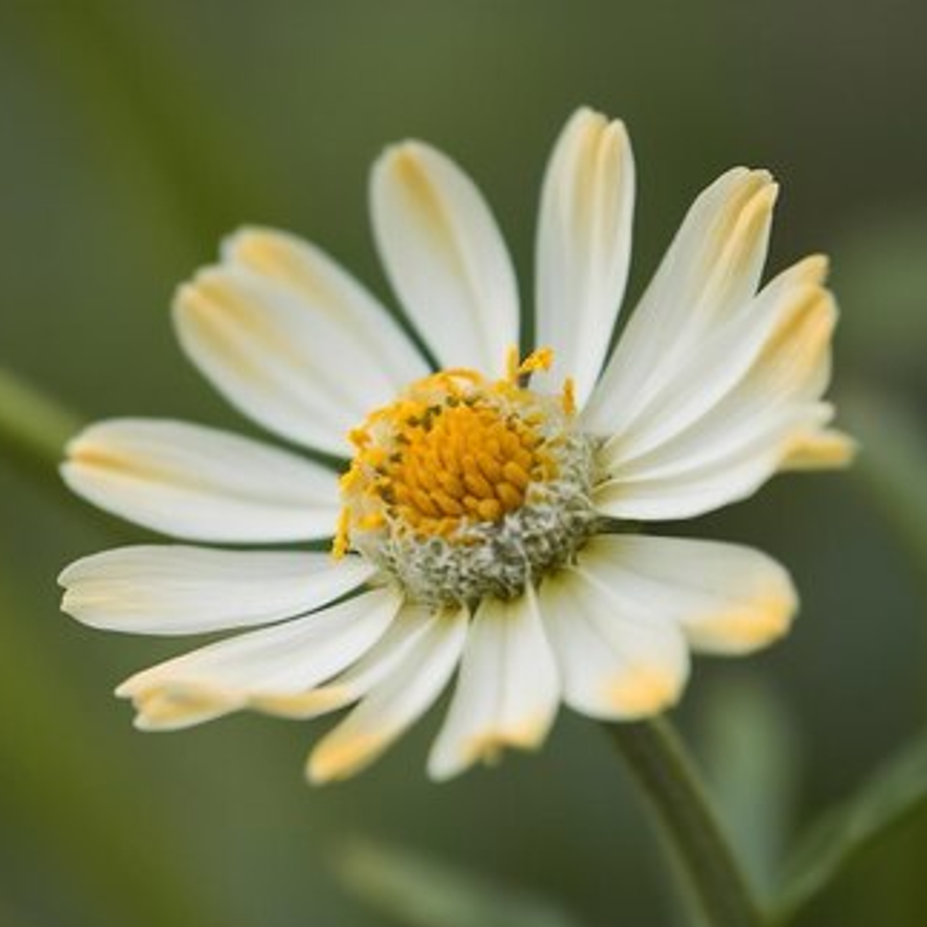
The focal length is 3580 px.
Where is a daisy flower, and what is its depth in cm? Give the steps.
Position in the image: (469, 466)
Edges: (84, 621), (836, 311)
Apparent size = √((836 - 84)² + (621 - 311)²) = 813 px
Real size ≈ 4.1 cm
Distance = focal length · real size / apparent size = 3580 · 4.1 / 813 = 18.1 cm
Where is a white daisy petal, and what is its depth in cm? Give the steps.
Position in the image: (202, 586)
Edges: (64, 595), (374, 572)
Apparent size = √((374 - 64)² + (595 - 572)²) = 311 px
Real size ≈ 1.5 cm
Distance = focal length · real size / apparent size = 3580 · 1.5 / 311 = 17.3 cm
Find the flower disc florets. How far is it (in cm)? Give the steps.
Position in the image: (469, 486)
Edges: (334, 540), (589, 443)
Apparent size = √((589 - 334)² + (540 - 443)²) = 273 px
Real size ≈ 1.4 cm
Distance = focal length · real size / apparent size = 3580 · 1.4 / 273 = 18.4 cm
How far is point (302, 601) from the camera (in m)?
0.177
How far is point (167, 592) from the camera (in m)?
0.176
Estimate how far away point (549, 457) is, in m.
0.182
